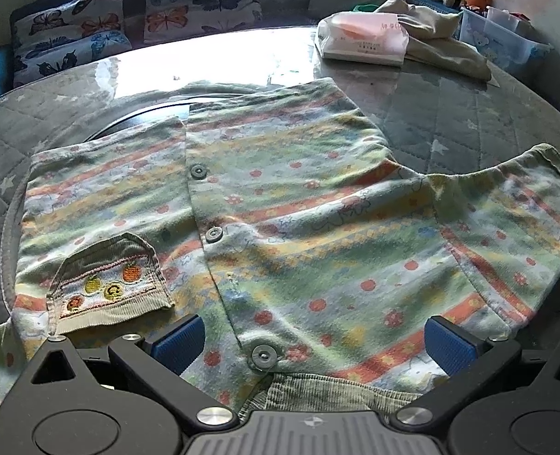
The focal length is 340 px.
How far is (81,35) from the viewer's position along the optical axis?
1.25 meters

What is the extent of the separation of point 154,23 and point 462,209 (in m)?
1.70

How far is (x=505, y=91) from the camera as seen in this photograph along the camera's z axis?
0.44 meters

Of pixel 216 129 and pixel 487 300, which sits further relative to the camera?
pixel 216 129

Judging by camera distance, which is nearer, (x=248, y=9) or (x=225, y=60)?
(x=225, y=60)

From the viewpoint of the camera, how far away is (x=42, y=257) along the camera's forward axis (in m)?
0.21

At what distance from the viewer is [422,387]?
15.0 centimetres

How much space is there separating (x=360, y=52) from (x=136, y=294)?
0.41 meters

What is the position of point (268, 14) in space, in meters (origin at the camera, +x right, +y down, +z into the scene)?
(-0.089, -1.152, 1.600)

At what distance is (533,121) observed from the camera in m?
0.38

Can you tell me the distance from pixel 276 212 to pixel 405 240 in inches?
3.67

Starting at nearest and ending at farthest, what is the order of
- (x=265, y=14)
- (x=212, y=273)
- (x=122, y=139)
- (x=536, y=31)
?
(x=212, y=273), (x=122, y=139), (x=536, y=31), (x=265, y=14)

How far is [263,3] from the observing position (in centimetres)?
156.5

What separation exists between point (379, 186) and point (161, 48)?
43.1 cm

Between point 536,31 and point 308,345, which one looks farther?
point 536,31

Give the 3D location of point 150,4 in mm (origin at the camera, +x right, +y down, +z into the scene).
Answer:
(-667, -1092, 1342)

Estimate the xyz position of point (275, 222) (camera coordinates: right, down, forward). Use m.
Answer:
(-0.003, -0.004, 0.235)

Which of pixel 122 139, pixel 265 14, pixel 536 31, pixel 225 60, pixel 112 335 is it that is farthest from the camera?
pixel 265 14

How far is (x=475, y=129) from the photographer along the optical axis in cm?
33.9

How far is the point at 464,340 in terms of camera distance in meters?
0.09

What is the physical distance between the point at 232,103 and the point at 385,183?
189 mm

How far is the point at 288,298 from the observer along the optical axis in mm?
194

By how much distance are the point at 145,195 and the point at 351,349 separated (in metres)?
0.19
